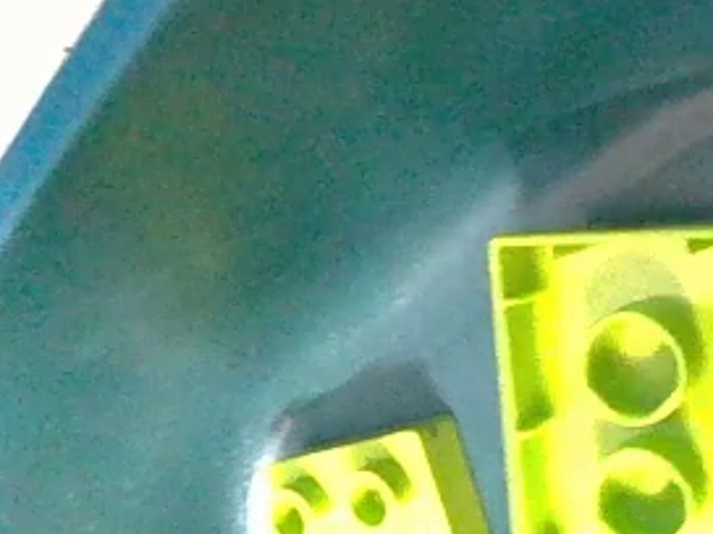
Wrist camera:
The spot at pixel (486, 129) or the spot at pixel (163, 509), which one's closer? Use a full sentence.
Comparing how far the spot at pixel (163, 509) and the spot at pixel (486, 129) are from the camera, the nearer is the spot at pixel (486, 129).
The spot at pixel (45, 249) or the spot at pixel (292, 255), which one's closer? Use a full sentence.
Comparing how far the spot at pixel (292, 255) and the spot at pixel (45, 249) are from the camera, the nearer is the spot at pixel (45, 249).
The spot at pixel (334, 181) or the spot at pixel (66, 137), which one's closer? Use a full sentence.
Comparing how far the spot at pixel (66, 137) and the spot at pixel (334, 181) are from the camera, the nearer is the spot at pixel (66, 137).
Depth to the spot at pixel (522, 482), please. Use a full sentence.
The depth of the spot at pixel (522, 482) is 4.7 in.
